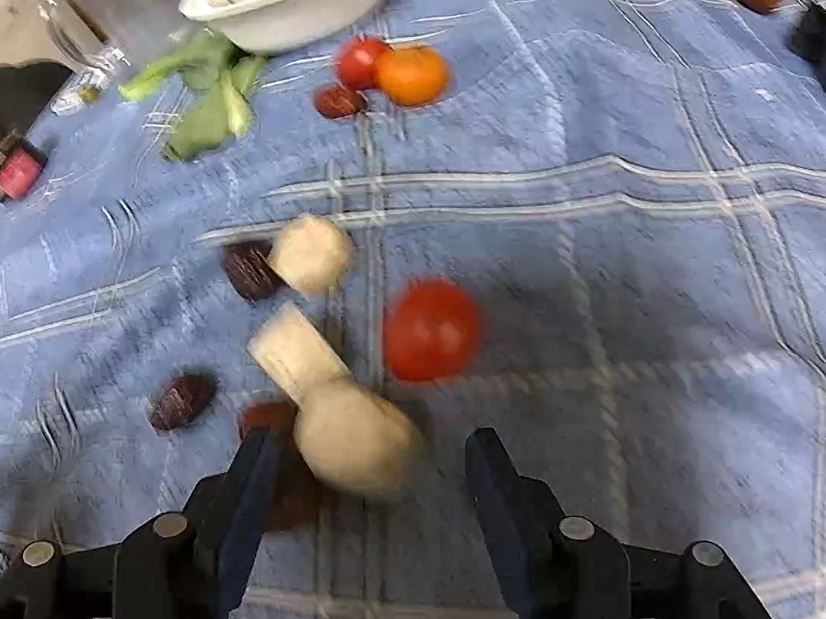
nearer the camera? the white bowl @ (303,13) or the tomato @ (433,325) tomato
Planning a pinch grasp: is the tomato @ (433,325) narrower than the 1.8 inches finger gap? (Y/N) Y
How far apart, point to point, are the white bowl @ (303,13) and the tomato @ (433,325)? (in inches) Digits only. 8.4
